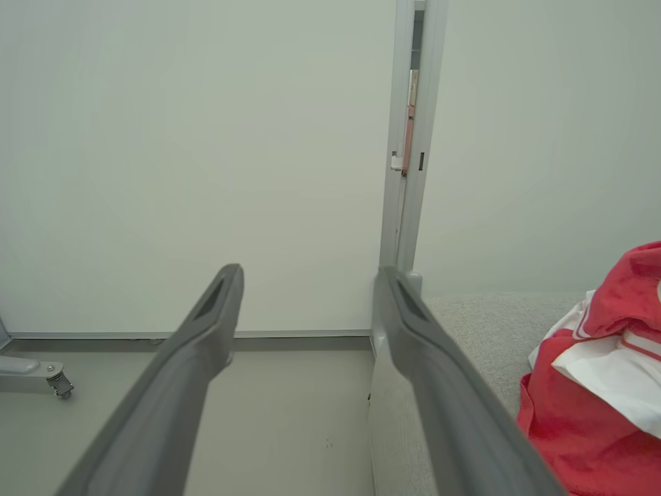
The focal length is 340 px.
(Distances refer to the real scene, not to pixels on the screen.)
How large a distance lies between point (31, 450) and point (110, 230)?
0.460 meters

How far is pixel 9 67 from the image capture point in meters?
0.548

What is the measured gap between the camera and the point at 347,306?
0.807 metres

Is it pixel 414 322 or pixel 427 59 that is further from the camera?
pixel 427 59

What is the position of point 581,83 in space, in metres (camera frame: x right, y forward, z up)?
(0.459, 0.642, 0.302)

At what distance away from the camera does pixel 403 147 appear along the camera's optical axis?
67.4 centimetres

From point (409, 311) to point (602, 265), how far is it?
921mm

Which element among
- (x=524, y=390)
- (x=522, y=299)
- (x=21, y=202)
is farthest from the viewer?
(x=21, y=202)

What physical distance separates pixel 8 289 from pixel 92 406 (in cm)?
35.7

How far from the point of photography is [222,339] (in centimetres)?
8.5

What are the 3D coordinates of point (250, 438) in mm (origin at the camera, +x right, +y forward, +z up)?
(-155, 639, -370)

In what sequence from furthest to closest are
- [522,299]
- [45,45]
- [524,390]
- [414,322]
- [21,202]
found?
[21,202] → [45,45] → [522,299] → [524,390] → [414,322]

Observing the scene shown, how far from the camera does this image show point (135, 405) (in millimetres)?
61

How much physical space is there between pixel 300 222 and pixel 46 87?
549 millimetres

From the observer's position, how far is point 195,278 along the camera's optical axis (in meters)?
0.749

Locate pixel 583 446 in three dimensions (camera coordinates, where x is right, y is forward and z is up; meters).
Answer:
(0.172, 0.238, -0.135)

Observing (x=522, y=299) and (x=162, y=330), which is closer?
(x=522, y=299)

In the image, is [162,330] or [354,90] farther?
[162,330]

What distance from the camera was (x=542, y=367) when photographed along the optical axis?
0.283 meters

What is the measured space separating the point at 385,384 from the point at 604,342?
250 millimetres

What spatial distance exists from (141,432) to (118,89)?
2.347ft

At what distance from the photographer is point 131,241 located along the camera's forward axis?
702 millimetres

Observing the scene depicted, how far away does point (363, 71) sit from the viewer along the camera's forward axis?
611 millimetres
